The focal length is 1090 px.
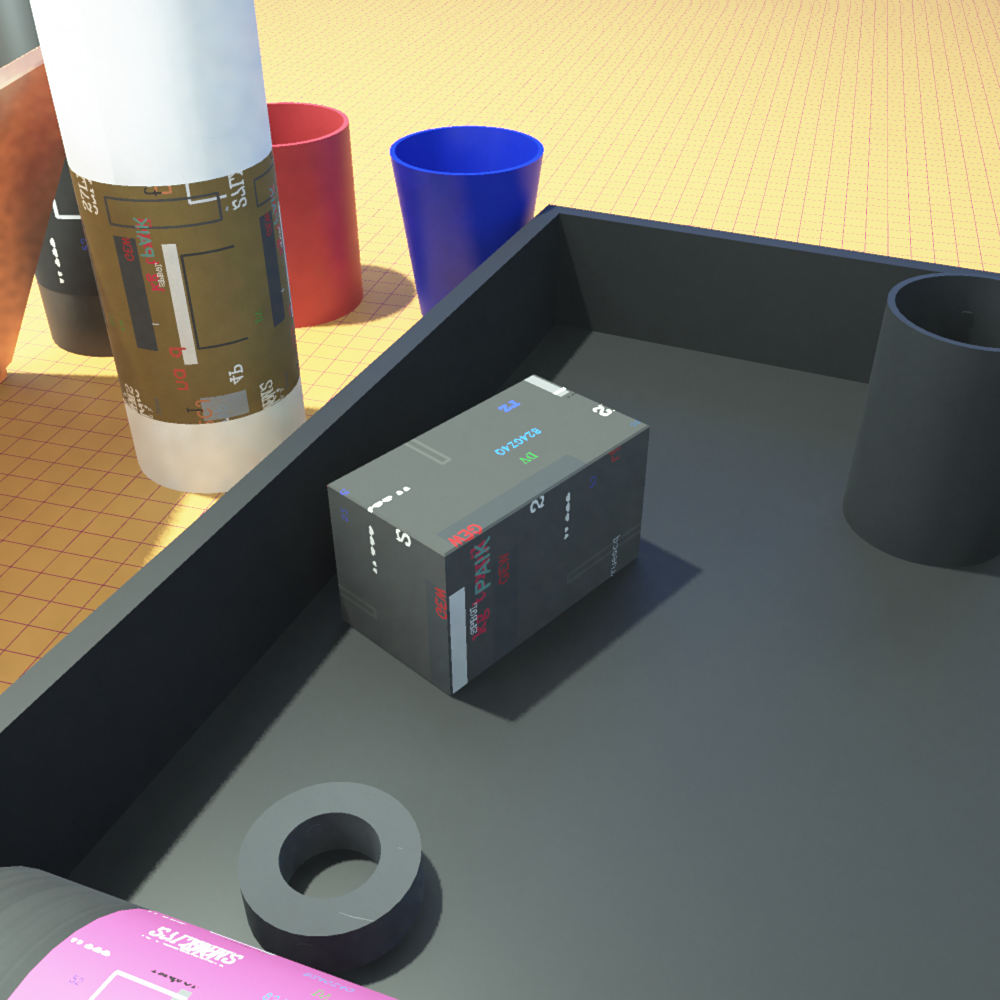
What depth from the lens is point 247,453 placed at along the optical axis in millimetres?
535

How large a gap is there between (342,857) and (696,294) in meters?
0.398

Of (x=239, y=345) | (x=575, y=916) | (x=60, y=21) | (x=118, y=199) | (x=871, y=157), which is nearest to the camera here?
(x=575, y=916)

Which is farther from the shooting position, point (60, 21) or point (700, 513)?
point (700, 513)

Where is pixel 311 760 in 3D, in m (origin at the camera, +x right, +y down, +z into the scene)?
(-0.069, 0.095, 0.398)

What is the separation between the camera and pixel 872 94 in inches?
43.77

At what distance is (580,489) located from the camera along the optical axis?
1.421 feet

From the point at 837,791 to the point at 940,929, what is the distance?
5.7cm

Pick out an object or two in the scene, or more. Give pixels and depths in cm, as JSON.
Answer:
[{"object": "box", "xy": [488, 527], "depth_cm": 39.7}, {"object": "cup", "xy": [462, 203], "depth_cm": 62.4}]

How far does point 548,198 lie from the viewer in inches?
34.39

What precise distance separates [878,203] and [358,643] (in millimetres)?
619

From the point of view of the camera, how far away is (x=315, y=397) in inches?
24.32

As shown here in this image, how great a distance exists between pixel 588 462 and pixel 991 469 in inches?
6.80

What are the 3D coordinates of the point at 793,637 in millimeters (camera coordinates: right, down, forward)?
(121, 57, 451)

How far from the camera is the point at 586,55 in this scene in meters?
1.245

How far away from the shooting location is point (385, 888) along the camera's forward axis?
13.09 inches

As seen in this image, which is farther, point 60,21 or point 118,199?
point 118,199

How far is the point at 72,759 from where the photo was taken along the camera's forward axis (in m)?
0.347
